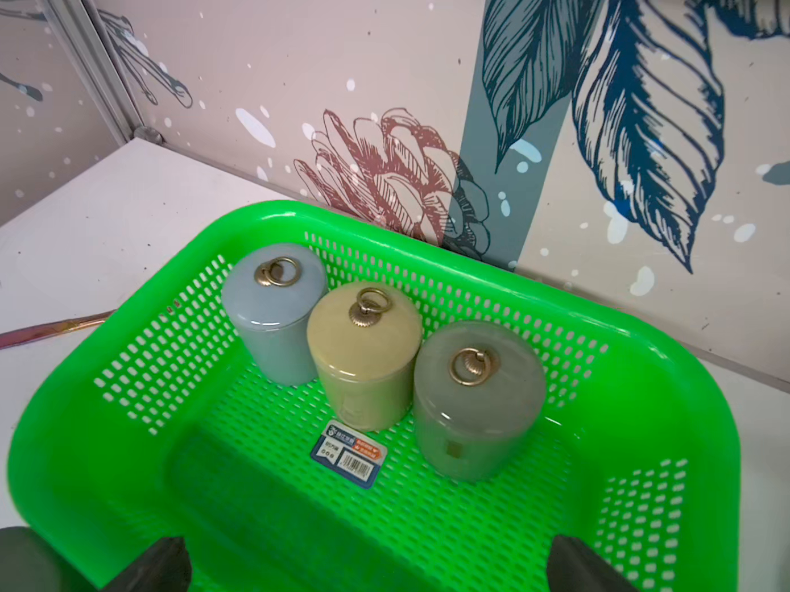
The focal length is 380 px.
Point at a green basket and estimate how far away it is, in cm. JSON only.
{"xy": [390, 581], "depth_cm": 25.7}
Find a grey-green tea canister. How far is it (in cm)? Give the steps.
Location: (482, 389)
Opposite edges: (415, 400), (544, 402)
Span in pixels = √((544 − 415)² + (402 − 400)²) = 129 px
True span ≈ 7.5 cm
Depth = focal length × true span ÷ span in pixels = 380 × 7.5 ÷ 129 = 22.1 cm
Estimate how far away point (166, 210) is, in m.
0.49
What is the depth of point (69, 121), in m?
0.57
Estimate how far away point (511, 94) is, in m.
0.33
